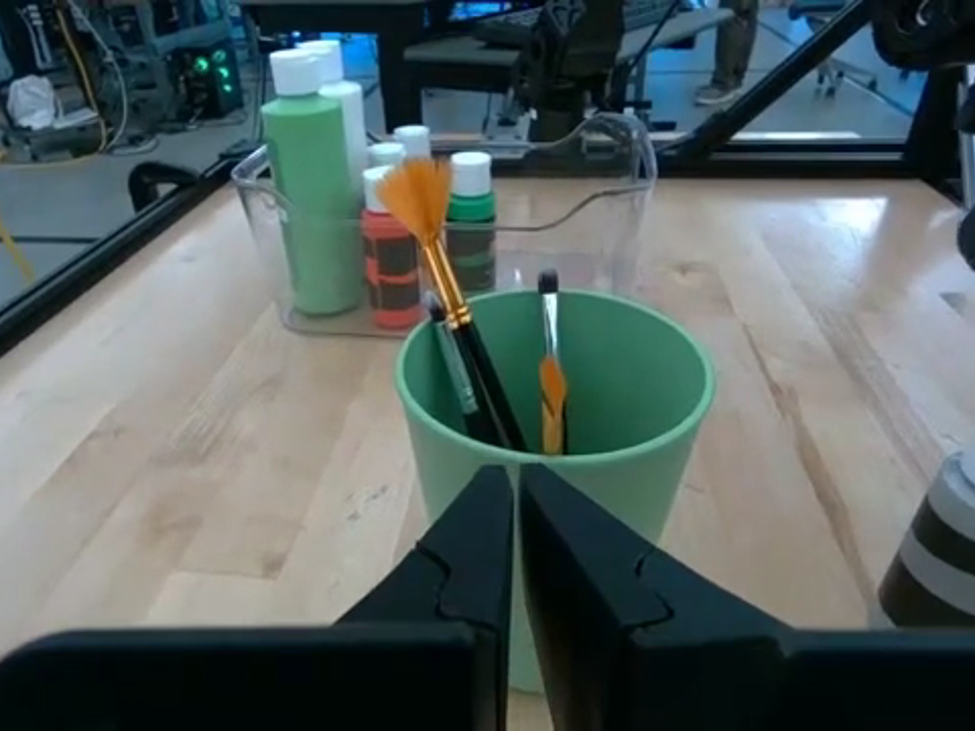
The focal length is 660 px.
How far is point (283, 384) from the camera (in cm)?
40.1
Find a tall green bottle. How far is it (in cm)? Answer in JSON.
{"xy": [303, 114], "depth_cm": 39.0}
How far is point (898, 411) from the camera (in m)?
0.35
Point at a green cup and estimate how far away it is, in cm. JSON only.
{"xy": [636, 366], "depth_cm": 20.8}
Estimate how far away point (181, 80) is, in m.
4.54
